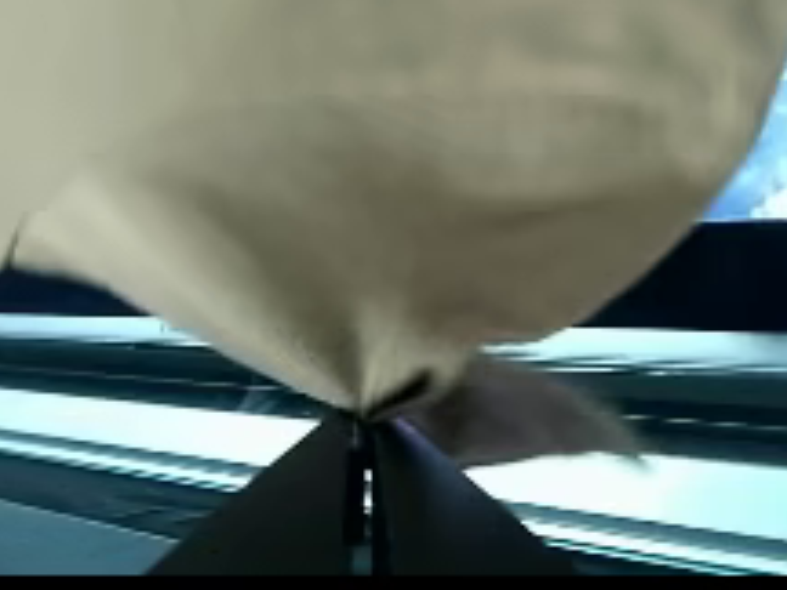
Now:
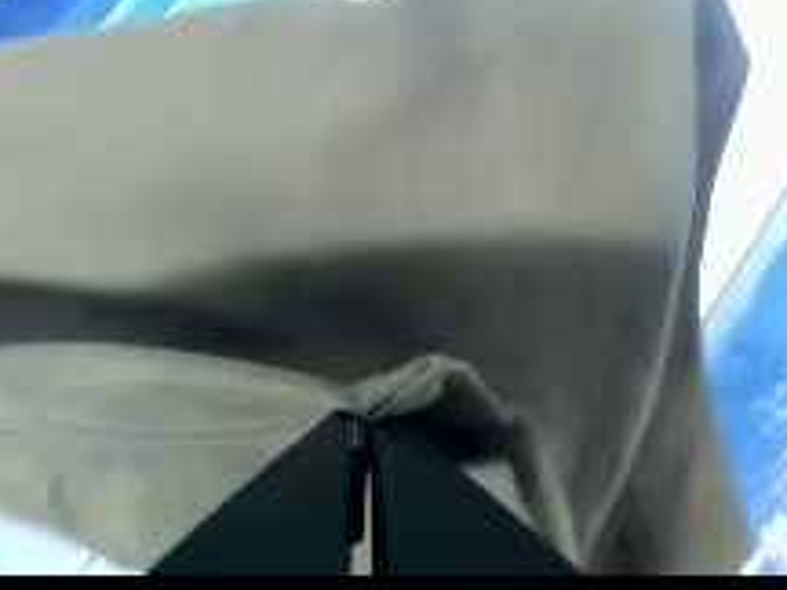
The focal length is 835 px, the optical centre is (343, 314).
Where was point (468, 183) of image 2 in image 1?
out of view
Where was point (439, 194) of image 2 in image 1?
out of view
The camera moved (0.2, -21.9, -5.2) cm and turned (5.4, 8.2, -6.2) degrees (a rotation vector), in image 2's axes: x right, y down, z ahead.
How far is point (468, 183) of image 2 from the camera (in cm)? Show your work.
In image 1: out of view, so can't triangulate
Estimated depth ≈ 24.5 cm
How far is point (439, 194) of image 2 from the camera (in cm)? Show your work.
In image 1: out of view, so can't triangulate
Estimated depth ≈ 24.6 cm
